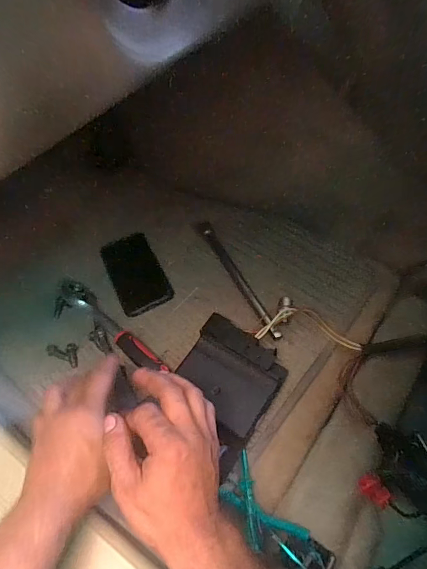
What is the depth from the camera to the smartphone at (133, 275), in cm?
62.6
